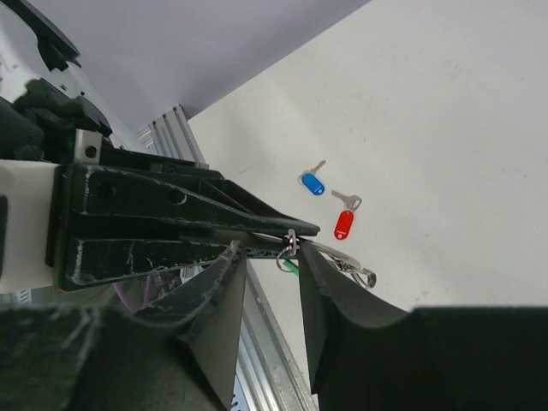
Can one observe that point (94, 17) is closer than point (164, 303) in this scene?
No

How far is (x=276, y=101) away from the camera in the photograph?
67.9 cm

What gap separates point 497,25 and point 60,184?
2.344ft

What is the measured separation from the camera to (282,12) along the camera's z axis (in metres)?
0.708

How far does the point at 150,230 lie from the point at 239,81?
0.702m

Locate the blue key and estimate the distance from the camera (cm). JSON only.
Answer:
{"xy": [310, 182], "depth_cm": 56.9}

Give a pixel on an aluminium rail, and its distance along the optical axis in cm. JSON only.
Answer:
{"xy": [265, 360], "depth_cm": 48.4}

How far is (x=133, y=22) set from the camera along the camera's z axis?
60.5cm

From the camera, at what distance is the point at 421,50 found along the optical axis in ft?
1.997

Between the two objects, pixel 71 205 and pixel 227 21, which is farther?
pixel 227 21

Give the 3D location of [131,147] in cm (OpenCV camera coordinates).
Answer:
(-20.4, -8.5, 47.0)

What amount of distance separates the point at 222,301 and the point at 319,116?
1.925 ft

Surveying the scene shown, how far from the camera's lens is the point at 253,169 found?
630 mm

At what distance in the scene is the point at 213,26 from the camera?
2.201ft

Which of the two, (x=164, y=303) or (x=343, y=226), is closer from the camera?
(x=164, y=303)

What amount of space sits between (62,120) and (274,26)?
594mm

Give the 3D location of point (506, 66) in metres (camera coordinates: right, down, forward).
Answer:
(0.378, -0.232, 0.539)

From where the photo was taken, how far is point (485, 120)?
0.515 metres

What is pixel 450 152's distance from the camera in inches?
20.18
